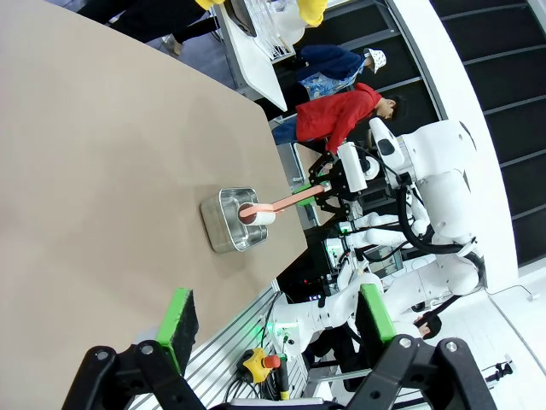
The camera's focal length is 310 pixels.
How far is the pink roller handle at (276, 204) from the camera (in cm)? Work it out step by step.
True size: about 17.0 cm
Edges: (239, 217), (324, 190)
Size in pixels = sqrt((324 - 239)^2 + (217 - 190)^2) = 89 px
Depth = focal length * true size / size in pixels = 310 * 17.0 / 89 = 59.2 cm
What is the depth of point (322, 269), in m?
2.02
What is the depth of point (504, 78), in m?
3.26
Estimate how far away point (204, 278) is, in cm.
54.1
